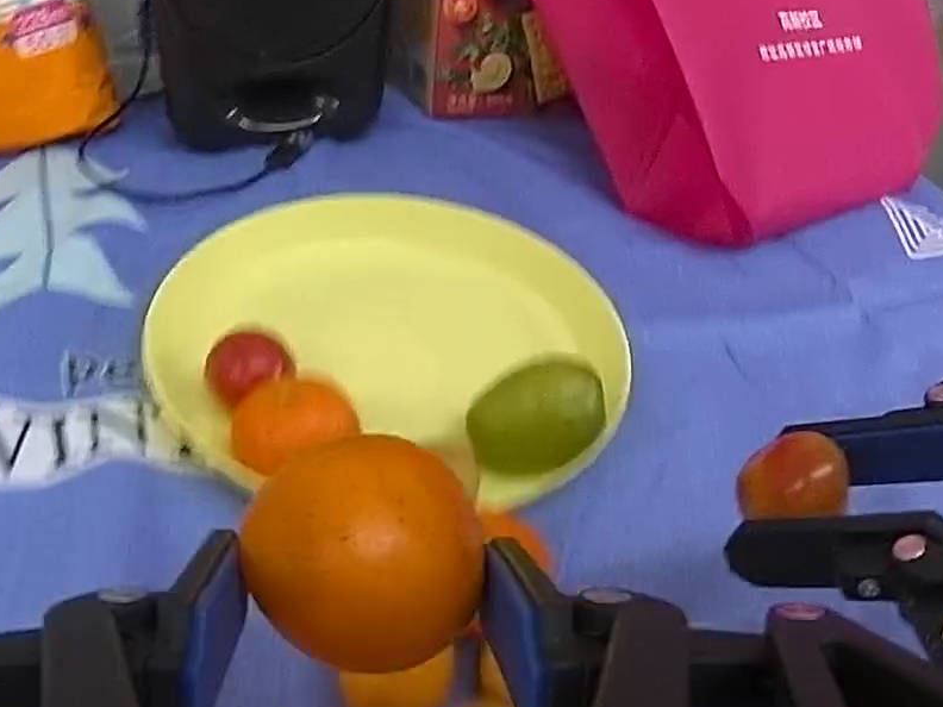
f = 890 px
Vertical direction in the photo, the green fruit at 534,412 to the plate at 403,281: up.
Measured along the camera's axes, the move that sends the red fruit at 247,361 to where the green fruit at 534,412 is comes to 0.09 meters right, 0.02 meters down and 0.02 meters back.
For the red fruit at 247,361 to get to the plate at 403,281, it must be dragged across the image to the right.
